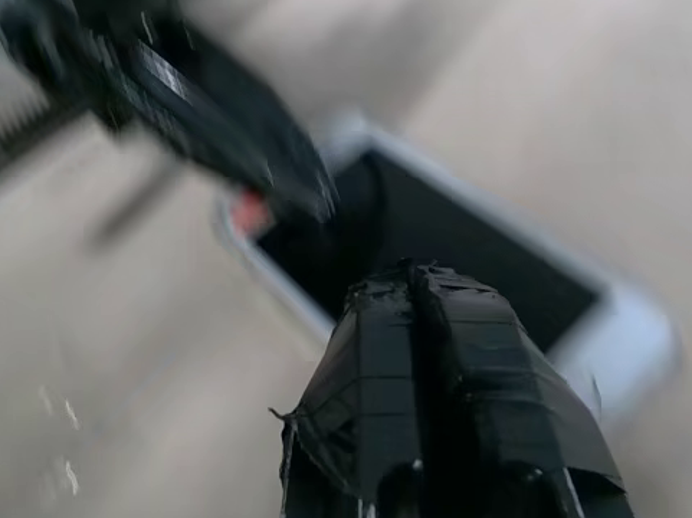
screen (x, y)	column 476, row 248
